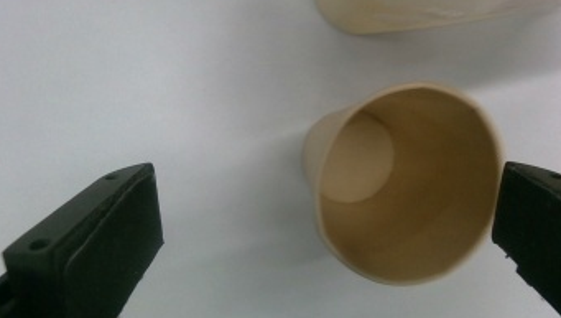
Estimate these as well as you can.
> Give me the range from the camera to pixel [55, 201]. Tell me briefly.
Pixel [55, 201] is at a depth of 18.9 centimeters.
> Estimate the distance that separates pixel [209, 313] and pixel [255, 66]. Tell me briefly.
The real-world distance between pixel [209, 313] and pixel [255, 66] is approximately 14.4 centimeters.
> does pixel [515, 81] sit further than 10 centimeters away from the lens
yes
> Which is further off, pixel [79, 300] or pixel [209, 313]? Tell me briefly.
Of the pair pixel [79, 300] and pixel [209, 313], the one farther out is pixel [209, 313].
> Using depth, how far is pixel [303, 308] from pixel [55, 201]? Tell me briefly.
As the crow flies, pixel [303, 308] to pixel [55, 201] is 15.1 centimeters.
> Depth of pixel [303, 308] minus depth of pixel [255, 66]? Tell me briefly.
The front-to-back separation from pixel [255, 66] back to pixel [303, 308] is 2.9 centimeters.
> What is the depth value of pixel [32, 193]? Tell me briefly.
The camera sees pixel [32, 193] at a depth of 18.7 centimeters.
